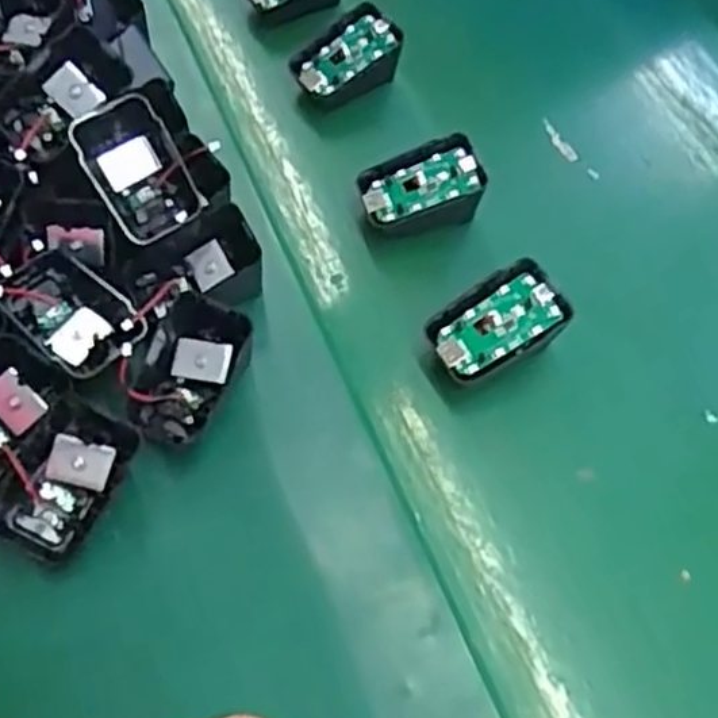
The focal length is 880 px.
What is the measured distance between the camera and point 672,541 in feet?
1.68

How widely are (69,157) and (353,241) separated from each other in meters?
0.16

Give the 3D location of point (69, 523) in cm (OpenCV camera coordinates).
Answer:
(-13.2, 7.5, 40.9)

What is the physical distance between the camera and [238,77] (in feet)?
1.84

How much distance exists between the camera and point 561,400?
50.6cm

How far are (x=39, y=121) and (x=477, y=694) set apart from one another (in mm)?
347

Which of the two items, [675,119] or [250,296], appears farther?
[675,119]

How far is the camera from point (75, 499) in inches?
16.17

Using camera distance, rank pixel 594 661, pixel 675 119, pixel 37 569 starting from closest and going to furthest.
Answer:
pixel 37 569, pixel 594 661, pixel 675 119

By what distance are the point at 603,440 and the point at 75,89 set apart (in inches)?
13.74

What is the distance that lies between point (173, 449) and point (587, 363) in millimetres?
238

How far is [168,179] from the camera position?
446 millimetres

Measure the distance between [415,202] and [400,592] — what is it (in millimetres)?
213

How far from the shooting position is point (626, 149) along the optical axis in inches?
21.78

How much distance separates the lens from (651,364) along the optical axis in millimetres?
508

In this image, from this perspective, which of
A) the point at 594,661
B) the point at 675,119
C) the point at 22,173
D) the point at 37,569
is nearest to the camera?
the point at 37,569

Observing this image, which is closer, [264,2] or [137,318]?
[137,318]

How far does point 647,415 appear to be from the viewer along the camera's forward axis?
0.51 m

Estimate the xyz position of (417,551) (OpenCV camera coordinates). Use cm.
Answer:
(2.6, 8.7, 41.2)

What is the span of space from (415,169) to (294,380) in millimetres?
141

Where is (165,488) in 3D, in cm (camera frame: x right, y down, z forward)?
(-8.9, 5.9, 41.1)

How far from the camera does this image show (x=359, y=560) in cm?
40.5

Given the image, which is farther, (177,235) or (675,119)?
(675,119)
